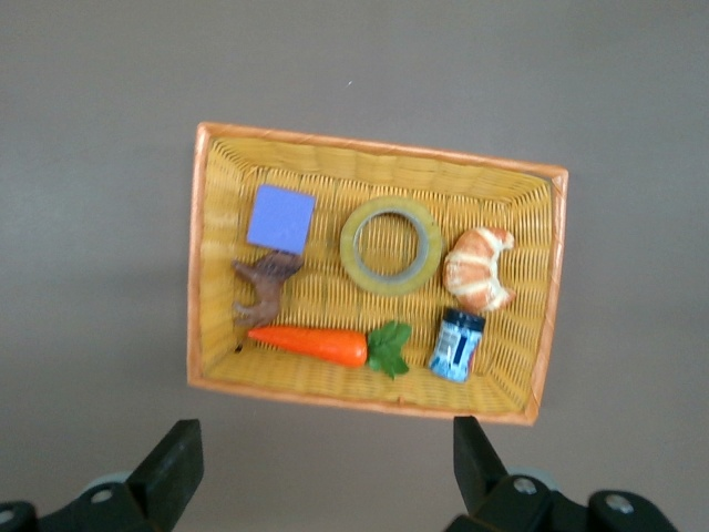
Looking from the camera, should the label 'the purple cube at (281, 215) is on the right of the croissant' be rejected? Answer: yes
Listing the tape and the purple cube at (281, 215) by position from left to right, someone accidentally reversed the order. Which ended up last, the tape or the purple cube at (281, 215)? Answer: the purple cube
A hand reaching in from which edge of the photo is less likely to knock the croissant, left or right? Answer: left
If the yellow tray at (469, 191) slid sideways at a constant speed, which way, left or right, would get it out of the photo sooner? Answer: right
